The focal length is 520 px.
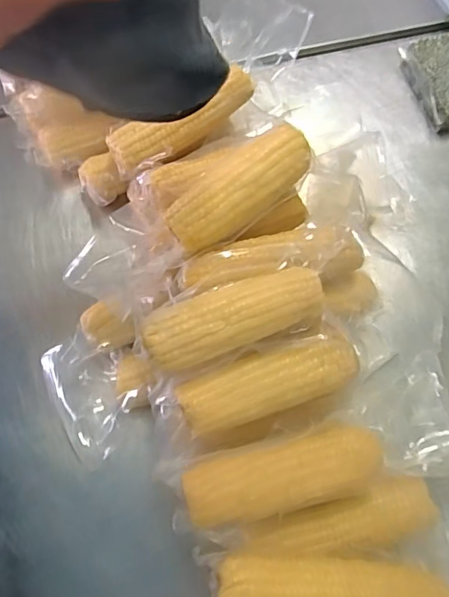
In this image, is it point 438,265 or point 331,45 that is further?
point 331,45

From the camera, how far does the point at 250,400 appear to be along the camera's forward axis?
0.40m

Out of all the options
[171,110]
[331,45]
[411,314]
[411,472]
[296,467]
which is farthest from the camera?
[331,45]

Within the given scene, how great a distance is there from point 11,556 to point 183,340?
25.1 centimetres

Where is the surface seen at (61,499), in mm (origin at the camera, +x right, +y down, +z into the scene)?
(-144, 174, 465)

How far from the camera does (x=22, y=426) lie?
48.3 cm

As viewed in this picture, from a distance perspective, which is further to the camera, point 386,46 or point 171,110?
point 386,46

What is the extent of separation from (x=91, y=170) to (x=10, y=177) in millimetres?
117

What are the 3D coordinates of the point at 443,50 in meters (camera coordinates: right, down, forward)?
(0.250, -0.287, 0.582)

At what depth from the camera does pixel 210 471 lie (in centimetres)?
39.4

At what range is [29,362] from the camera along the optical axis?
19.79 inches

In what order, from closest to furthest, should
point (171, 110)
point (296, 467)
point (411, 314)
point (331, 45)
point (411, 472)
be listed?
point (171, 110) → point (296, 467) → point (411, 472) → point (411, 314) → point (331, 45)

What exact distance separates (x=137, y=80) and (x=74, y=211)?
26.8cm

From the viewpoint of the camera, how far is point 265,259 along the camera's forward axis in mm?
418

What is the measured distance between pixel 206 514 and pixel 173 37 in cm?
31.9

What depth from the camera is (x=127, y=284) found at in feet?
1.37

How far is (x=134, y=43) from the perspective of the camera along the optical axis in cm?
29.0

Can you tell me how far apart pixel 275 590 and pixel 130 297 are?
0.751 ft

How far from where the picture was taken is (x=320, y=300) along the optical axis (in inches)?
15.68

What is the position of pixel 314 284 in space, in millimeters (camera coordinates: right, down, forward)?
(67, -12, 395)

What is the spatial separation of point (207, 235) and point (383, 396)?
0.620ft

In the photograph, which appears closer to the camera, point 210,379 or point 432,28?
point 210,379

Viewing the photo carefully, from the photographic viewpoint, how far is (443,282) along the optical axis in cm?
53.0
